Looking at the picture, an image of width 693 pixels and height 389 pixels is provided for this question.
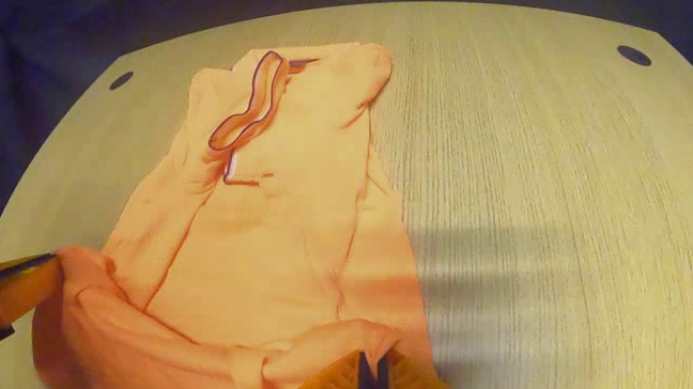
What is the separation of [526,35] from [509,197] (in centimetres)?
32.2

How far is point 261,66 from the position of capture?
1.065 feet

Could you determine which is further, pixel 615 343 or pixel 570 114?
pixel 570 114

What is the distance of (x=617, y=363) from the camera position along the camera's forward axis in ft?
0.44

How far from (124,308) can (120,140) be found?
0.926 ft

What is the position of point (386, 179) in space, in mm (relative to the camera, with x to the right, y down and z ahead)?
(29, -13, 250)

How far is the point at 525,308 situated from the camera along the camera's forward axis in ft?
0.57

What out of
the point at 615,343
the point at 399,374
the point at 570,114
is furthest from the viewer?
the point at 570,114

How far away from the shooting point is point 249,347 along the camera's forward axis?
0.18 metres

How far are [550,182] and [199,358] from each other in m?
0.28

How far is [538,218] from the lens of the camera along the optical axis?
0.692 ft

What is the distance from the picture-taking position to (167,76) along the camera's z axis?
465 millimetres

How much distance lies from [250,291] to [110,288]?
12.2cm

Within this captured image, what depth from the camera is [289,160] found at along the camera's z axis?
10.51 inches

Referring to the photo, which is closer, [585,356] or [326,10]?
[585,356]

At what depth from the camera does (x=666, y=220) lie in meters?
0.18

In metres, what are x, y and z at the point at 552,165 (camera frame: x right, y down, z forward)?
(0.162, -0.029, 0.237)
